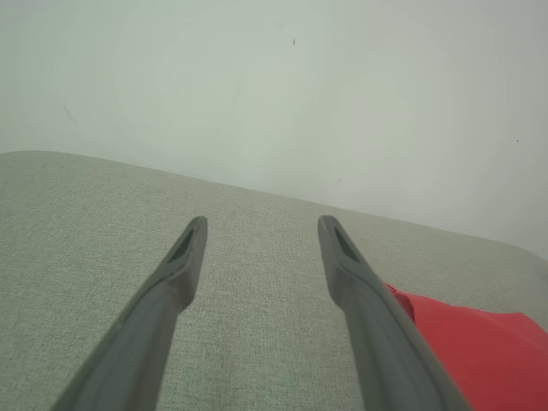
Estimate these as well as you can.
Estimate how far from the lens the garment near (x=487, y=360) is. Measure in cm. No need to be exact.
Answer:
Close to 21 cm.
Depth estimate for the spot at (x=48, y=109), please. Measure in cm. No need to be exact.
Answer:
53 cm.
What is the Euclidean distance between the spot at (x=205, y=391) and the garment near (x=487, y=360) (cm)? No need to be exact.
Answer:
Roughly 22 cm in a straight line.
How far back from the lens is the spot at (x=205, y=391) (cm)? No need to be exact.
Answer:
It's 17 cm away.
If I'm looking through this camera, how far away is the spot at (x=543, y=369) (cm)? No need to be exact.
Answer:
Looks like 21 cm.
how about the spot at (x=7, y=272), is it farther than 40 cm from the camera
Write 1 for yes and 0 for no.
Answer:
0
